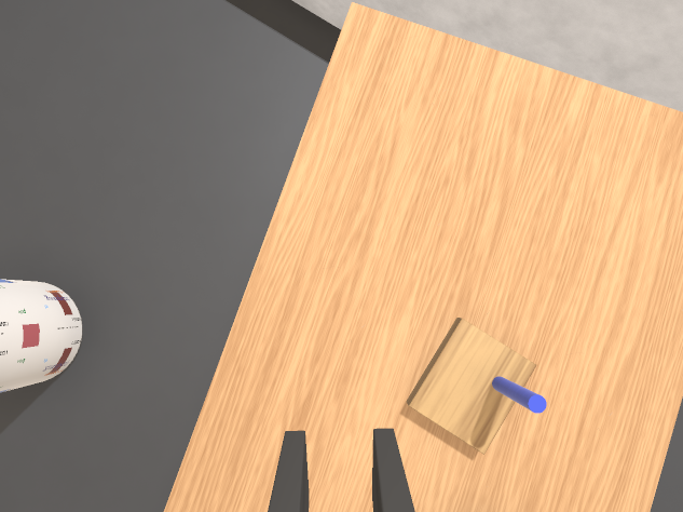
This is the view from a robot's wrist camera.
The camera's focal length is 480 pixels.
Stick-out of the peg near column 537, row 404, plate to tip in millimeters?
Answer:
67 millimeters
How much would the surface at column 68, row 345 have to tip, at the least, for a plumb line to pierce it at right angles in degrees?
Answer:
90 degrees
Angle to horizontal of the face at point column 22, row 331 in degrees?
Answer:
90 degrees
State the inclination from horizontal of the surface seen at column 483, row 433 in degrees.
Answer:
0 degrees
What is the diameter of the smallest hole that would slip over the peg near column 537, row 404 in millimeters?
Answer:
10 millimeters
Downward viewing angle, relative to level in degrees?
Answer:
85 degrees
